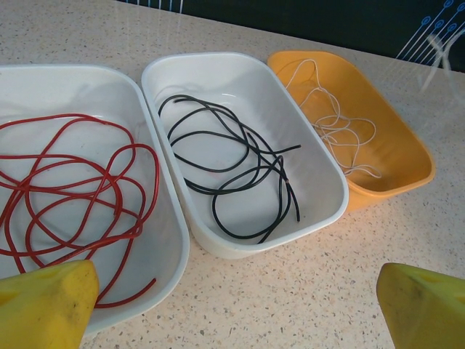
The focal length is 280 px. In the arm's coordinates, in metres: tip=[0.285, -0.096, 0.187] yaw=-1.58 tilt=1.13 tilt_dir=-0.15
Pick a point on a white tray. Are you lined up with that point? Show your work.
White tray: at (235, 80)
Where the gripper would land, going straight down: (174, 339)
Offset right in the picture ≈ 0.035 m
Offset up in the picture ≈ 0.303 m
Picture right, in the arm's axes = (cos(yaw), sin(yaw)) = (cos(-1.58), sin(-1.58)) = (-0.009, -1.000)
Picture up, in the arm's axes = (-sin(yaw), cos(yaw)) = (1.000, -0.009)
Move = offset right × picture right + offset up × picture up = 0.035 × (-0.009, -1.000) + 0.303 × (1.000, -0.009) = (0.303, -0.038) m
New position = tip + move = (0.285, -0.096) + (0.303, -0.038) = (0.588, -0.134) m
Distance to move = √(0.303² + (-0.038)²) = 0.305 m
Lined up (within 0.02 m)? 0.305 ≥ 0.02, so no
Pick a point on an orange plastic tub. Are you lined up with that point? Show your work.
Orange plastic tub: at (404, 163)
Where the gripper would land, going straight down: (174, 339)
Offset right in the picture ≈ 0.276 m
Offset up in the picture ≈ 0.215 m
Picture right, in the arm's axes = (cos(yaw), sin(yaw)) = (cos(-1.58), sin(-1.58)) = (-0.009, -1.000)
Picture up, in the arm's axes = (-sin(yaw), cos(yaw)) = (1.000, -0.009)
Move = offset right × picture right + offset up × picture up = 0.276 × (-0.009, -1.000) + 0.215 × (1.000, -0.009) = (0.213, -0.278) m
New position = tip + move = (0.285, -0.096) + (0.213, -0.278) = (0.498, -0.374) m
Distance to move = √(0.213² + (-0.278)²) = 0.350 m
Lined up (within 0.02 m)? 0.350 ≥ 0.02, so no
